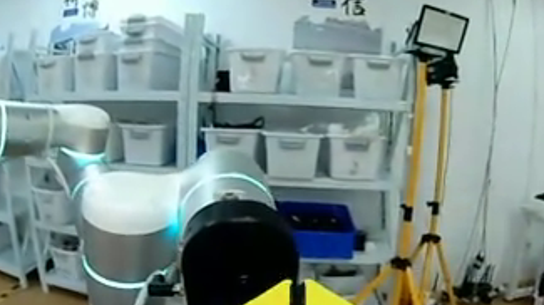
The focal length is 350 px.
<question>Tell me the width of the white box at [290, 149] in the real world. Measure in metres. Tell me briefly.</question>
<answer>Edge to edge, the white box at [290, 149] spans 0.247 m.</answer>
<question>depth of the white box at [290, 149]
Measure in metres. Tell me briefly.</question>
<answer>The depth of the white box at [290, 149] is 1.728 m.</answer>
